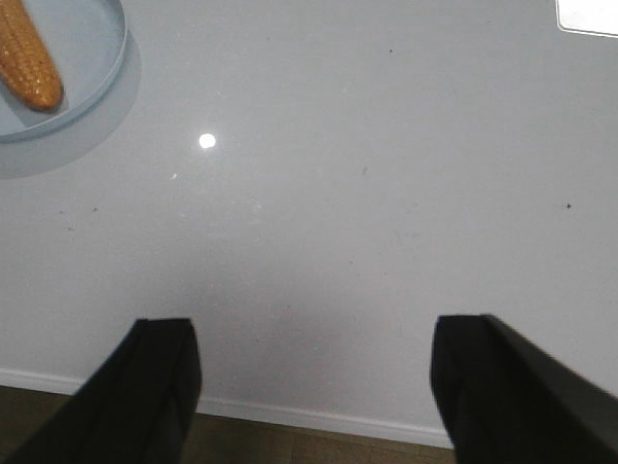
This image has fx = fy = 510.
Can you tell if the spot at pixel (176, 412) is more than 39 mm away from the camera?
yes
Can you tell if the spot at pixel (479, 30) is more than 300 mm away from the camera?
yes
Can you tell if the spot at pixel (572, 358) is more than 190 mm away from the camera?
yes
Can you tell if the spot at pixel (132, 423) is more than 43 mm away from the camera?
yes
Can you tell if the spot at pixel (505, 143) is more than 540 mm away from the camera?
no
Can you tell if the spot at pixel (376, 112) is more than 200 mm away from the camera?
yes
